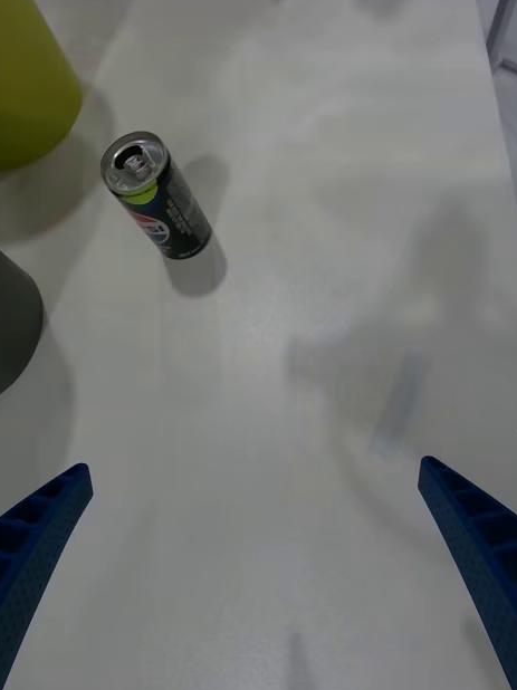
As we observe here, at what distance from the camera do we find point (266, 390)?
1.145ft

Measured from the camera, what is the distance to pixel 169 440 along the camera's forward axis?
0.353 meters

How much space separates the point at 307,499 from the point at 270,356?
0.113 m

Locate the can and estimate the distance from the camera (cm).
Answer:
[156, 194], 31.9 cm

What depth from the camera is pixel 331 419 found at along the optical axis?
33.3cm

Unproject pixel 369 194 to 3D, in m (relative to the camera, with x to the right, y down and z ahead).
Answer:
(0.096, -0.131, 0.383)

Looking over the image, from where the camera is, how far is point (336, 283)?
0.364 meters

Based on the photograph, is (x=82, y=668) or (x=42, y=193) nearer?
(x=82, y=668)

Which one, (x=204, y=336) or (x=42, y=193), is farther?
(x=42, y=193)

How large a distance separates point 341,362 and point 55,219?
1.066ft

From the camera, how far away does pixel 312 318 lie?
0.359 m

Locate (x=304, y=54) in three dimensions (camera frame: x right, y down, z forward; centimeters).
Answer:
(4.7, -29.6, 44.5)

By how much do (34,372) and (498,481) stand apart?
391 millimetres

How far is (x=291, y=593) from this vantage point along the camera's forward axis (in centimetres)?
30.3

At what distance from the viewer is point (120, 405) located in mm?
372

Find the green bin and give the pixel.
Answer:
(26, 80)

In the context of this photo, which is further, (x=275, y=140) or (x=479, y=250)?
(x=275, y=140)

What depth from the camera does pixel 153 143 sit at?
1.038ft

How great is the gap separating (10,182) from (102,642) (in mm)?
456
